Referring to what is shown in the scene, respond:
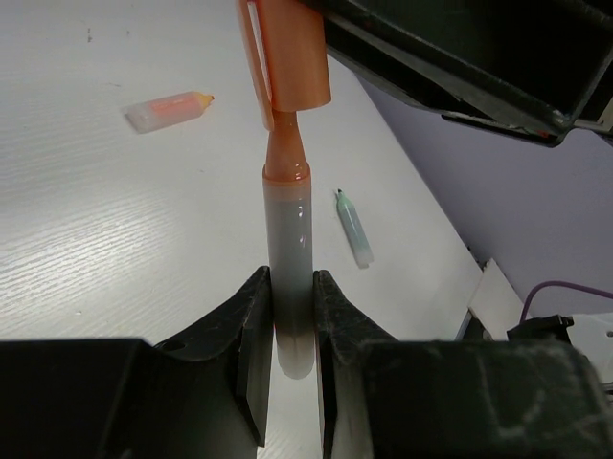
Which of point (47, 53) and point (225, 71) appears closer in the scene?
point (47, 53)

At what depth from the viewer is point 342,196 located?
1.573 feet

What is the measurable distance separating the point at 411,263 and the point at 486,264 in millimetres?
261

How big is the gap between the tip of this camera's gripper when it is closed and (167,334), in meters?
0.171

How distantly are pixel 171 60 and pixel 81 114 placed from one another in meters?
0.134

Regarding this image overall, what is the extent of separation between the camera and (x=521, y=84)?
0.275ft

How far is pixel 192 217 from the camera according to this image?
1.097ft

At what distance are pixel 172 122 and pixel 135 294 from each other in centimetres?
17.7

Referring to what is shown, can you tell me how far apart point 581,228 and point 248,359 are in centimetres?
73.6

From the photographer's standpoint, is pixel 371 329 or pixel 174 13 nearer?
pixel 371 329

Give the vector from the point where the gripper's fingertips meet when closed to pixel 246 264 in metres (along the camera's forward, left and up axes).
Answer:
(0.200, 0.053, -0.011)

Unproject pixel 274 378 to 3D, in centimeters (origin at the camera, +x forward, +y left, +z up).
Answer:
(9.6, 0.9, -3.7)

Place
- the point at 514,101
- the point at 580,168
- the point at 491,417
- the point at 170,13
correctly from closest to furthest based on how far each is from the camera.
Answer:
the point at 491,417
the point at 514,101
the point at 170,13
the point at 580,168

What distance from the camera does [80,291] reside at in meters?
0.252

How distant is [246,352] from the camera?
0.225 feet

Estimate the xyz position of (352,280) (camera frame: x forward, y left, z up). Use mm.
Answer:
(439, -51, -54)

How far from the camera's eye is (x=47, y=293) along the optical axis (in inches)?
9.43

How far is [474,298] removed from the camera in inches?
24.11

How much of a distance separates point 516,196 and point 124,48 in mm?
638

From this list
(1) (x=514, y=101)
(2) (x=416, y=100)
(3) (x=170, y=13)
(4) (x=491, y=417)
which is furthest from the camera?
(3) (x=170, y=13)

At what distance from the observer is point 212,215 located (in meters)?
0.348

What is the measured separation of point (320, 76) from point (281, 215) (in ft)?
0.130

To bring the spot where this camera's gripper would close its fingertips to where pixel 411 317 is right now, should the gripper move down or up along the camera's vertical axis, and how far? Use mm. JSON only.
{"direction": "down", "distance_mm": 91}

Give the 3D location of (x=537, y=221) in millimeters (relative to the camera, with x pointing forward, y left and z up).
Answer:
(659, -405, 24)

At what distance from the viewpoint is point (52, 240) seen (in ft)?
0.834

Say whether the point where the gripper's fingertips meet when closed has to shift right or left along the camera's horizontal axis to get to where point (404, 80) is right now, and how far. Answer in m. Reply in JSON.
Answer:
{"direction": "right", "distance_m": 0.036}

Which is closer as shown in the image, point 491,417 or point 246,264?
point 491,417
